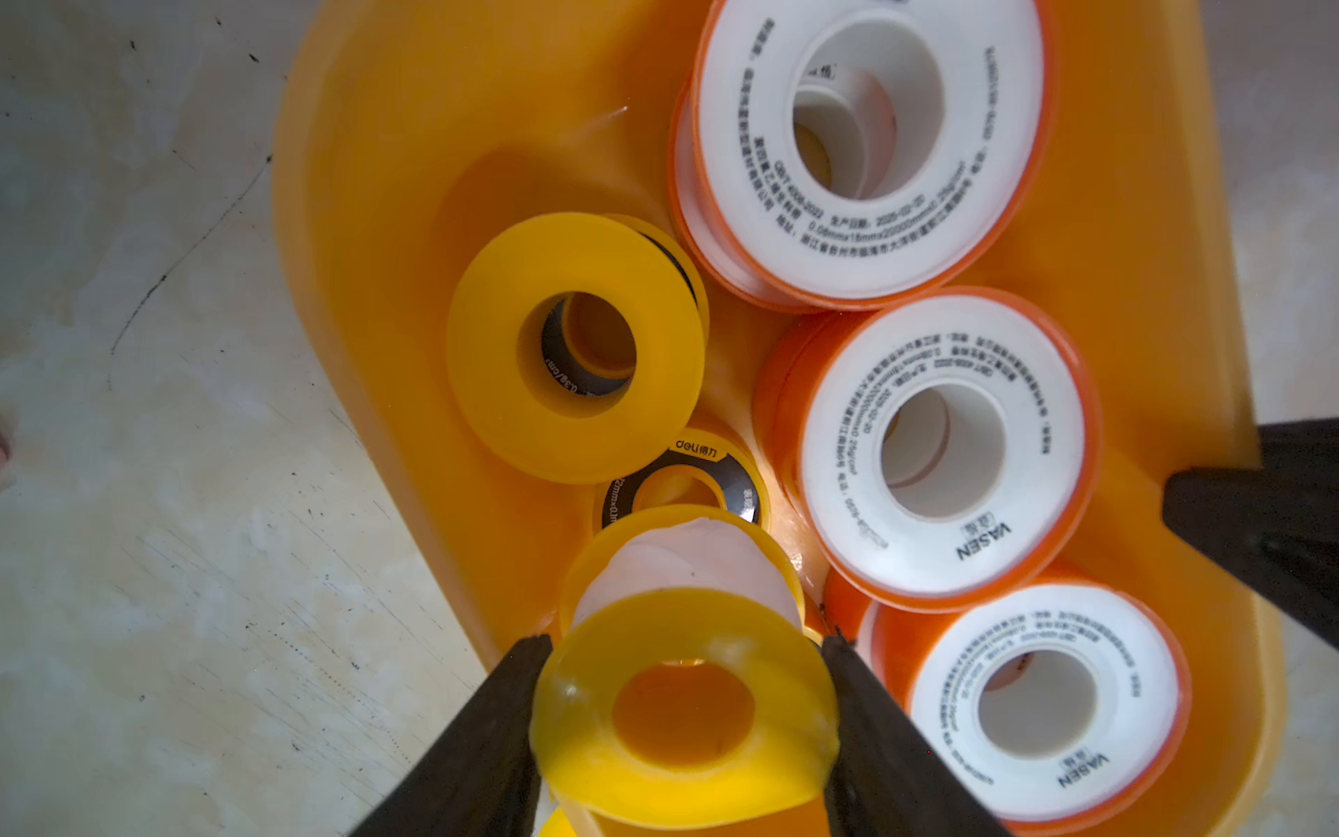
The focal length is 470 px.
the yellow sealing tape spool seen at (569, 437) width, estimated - 58 mm.
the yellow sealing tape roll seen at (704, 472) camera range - 139 mm.
